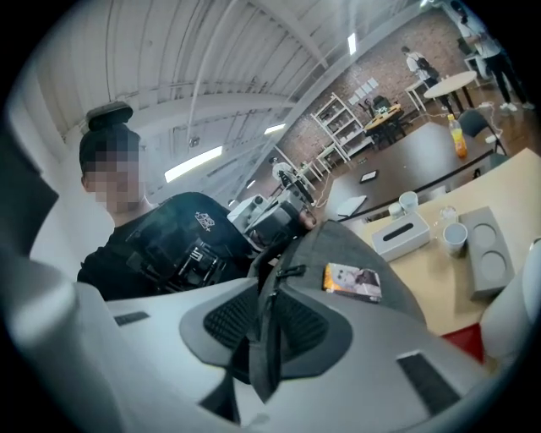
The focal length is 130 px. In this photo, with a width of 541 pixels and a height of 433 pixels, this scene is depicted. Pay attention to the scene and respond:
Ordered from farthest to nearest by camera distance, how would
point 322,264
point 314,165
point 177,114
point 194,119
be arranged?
point 314,165, point 194,119, point 177,114, point 322,264

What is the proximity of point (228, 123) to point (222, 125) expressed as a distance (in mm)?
174

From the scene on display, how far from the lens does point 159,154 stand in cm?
169.0

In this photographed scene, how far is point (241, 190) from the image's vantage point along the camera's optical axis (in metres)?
4.68

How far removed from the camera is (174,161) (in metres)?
2.14

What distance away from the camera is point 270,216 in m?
0.19

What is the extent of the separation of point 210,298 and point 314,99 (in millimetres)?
5062

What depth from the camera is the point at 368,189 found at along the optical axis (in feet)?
2.55

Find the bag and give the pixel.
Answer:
[356,253]

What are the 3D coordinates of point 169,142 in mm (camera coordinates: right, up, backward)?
(-1721, 1250, -1695)

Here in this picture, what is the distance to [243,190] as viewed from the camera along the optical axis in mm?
4681

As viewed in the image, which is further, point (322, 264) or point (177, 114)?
point (177, 114)

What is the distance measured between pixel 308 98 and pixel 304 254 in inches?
197.87

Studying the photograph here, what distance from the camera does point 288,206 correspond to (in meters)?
0.18

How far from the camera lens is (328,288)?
123 mm

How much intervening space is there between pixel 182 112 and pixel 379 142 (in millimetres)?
4259

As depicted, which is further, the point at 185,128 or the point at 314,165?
the point at 314,165

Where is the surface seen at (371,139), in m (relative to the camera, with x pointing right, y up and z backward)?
(2.940, 2.149, -2.761)
